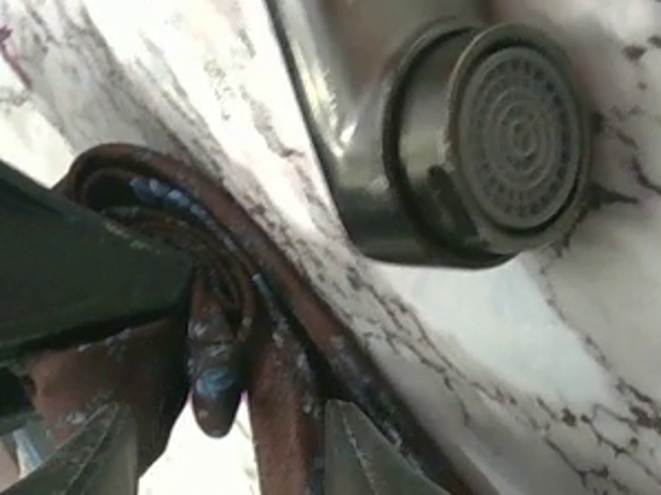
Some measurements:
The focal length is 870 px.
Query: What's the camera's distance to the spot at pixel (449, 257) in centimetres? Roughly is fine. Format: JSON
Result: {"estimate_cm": 10}
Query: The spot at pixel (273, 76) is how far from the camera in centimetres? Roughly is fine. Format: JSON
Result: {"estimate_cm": 15}
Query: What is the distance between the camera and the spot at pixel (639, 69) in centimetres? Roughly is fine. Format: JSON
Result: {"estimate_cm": 9}
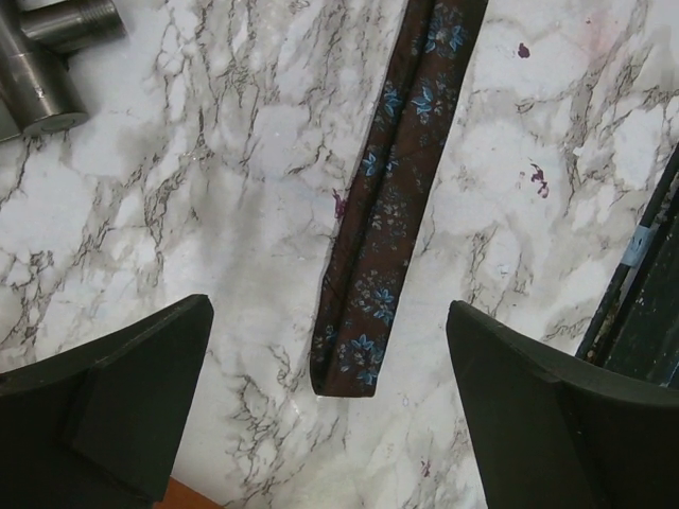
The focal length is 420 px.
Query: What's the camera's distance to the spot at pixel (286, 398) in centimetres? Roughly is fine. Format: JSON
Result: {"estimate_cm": 27}
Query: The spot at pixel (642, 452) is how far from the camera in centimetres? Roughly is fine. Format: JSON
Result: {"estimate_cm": 5}
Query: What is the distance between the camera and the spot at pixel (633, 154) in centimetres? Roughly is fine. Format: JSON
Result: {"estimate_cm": 29}
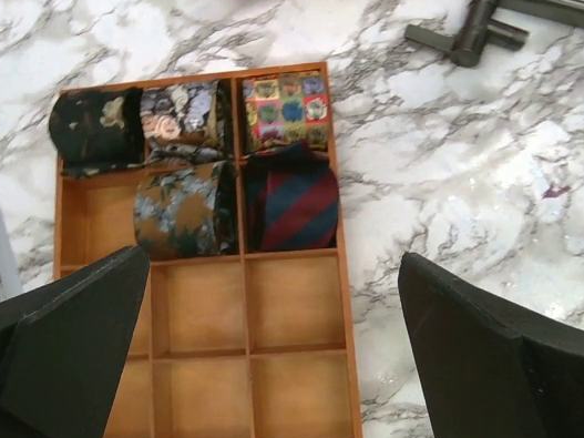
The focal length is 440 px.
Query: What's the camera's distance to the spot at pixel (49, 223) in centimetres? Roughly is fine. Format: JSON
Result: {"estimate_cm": 44}
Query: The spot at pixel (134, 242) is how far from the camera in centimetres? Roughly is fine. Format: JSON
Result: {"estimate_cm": 43}
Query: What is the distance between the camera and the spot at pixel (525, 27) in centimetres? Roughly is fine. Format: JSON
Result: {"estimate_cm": 44}
